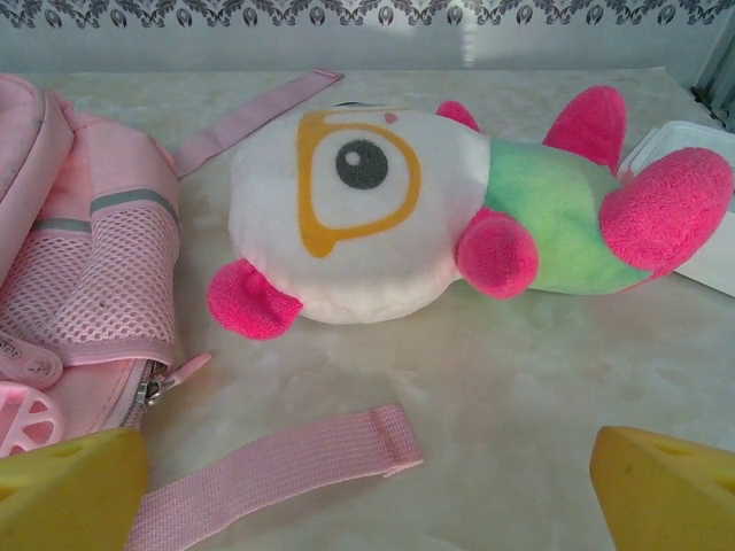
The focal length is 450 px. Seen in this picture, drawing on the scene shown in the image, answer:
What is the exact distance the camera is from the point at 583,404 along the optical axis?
18.6 cm

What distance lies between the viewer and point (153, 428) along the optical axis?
183mm

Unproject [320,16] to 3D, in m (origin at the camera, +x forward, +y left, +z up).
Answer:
(0.393, 0.041, 0.231)

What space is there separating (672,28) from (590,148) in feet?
0.91

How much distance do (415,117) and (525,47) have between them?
288 mm

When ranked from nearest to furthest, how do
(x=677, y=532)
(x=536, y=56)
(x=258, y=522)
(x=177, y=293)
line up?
1. (x=677, y=532)
2. (x=258, y=522)
3. (x=177, y=293)
4. (x=536, y=56)

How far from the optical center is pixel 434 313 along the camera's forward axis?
0.22m

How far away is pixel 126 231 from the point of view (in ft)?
0.66

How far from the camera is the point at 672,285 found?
230mm

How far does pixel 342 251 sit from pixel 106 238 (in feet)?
0.38

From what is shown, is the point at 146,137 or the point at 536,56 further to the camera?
the point at 536,56

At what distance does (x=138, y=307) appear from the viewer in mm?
178

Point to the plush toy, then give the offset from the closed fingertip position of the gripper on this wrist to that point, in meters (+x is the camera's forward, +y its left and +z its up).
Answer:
(436,218), offset (0.077, -0.025, 0.059)

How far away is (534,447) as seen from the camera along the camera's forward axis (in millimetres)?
175

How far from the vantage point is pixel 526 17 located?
387 mm

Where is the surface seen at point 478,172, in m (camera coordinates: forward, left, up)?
(0.181, -0.044, 0.043)

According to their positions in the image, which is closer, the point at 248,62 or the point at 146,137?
the point at 146,137

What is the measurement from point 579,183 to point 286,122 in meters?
0.12
